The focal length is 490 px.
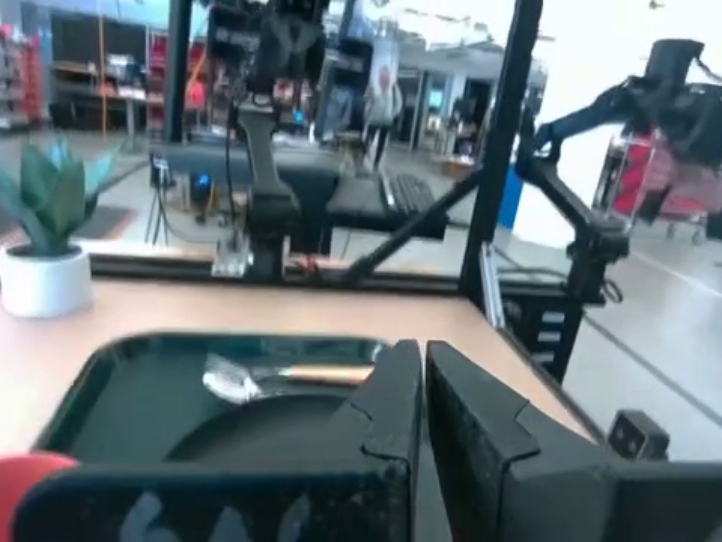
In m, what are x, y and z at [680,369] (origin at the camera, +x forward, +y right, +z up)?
(2.441, 1.658, -0.511)

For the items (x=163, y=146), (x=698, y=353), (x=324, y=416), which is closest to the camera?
(x=324, y=416)

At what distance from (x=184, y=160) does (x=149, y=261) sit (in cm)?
42.6

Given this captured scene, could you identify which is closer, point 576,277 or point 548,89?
point 576,277

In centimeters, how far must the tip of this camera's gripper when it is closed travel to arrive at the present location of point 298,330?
57.2

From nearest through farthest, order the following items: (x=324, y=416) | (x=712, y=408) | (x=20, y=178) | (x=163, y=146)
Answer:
(x=324, y=416), (x=20, y=178), (x=163, y=146), (x=712, y=408)

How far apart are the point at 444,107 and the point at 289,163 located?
3597 mm

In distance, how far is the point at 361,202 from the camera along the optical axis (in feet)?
3.898

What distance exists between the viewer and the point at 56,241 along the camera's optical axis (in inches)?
24.66

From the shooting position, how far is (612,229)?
0.863m

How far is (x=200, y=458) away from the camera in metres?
0.395

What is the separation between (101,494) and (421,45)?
4704mm

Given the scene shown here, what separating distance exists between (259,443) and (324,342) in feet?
0.642

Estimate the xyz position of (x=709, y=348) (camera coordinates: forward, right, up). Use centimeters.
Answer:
(272.3, 202.1, -45.0)

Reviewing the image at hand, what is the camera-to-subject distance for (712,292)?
12.289 ft

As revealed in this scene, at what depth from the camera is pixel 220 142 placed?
1.213m

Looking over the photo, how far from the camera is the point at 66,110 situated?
14.816 ft

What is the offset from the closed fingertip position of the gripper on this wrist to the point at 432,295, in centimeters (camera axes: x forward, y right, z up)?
(73.9, 11.1, -2.3)

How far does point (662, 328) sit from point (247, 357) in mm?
3102

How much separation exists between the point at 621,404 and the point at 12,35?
17.398 feet

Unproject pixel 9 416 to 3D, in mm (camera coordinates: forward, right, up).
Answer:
(448, -318, -132)

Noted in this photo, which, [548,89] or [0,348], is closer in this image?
[0,348]

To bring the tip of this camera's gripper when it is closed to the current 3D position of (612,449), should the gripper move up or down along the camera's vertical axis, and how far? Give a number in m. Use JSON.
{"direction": "down", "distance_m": 0.165}

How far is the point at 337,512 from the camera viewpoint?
3.5 cm

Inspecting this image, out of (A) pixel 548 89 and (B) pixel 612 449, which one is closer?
(B) pixel 612 449

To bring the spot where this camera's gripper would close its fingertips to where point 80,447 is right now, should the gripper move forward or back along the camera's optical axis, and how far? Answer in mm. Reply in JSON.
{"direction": "forward", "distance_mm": 310}

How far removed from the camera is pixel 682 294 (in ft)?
11.856
